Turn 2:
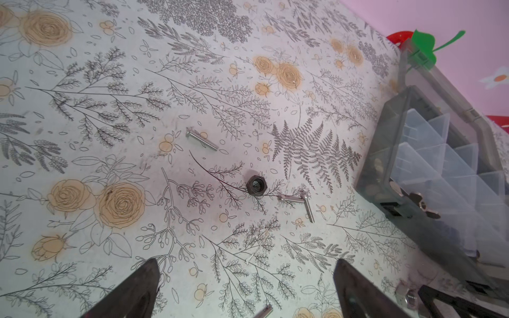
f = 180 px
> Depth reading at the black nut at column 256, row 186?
approx. 212 mm
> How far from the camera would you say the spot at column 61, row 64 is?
approx. 177 mm
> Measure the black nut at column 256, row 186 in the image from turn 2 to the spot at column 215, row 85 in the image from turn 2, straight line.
approx. 131 mm
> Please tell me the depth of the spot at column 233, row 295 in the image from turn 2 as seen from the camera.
approx. 178 mm
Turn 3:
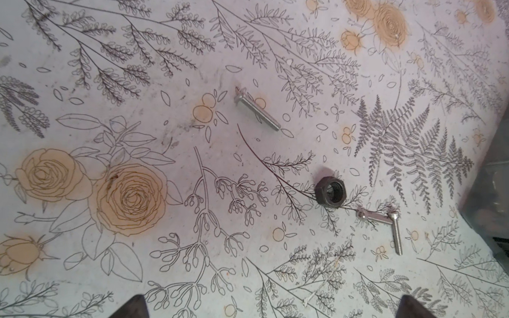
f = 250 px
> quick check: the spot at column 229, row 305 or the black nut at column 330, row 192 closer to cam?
the spot at column 229, row 305
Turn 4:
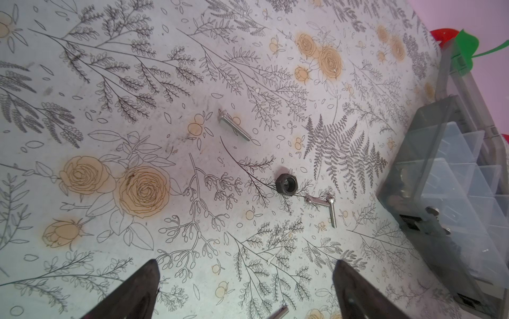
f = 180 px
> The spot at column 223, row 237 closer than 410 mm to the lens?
yes
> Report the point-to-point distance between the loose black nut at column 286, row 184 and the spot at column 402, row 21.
approx. 366 mm
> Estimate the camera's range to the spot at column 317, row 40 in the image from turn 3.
approx. 208 mm
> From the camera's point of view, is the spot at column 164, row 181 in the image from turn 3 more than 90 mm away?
yes
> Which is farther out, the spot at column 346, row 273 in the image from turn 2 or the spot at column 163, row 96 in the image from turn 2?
the spot at column 163, row 96 in the image from turn 2
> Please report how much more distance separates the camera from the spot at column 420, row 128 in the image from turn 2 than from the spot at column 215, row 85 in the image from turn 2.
approx. 38 mm
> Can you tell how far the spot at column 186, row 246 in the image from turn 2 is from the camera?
approx. 175 mm
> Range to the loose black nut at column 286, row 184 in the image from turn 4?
approx. 195 mm
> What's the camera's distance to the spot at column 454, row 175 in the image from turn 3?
approx. 239 mm
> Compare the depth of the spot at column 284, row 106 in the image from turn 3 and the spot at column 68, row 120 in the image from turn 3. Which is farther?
the spot at column 284, row 106 in the image from turn 3
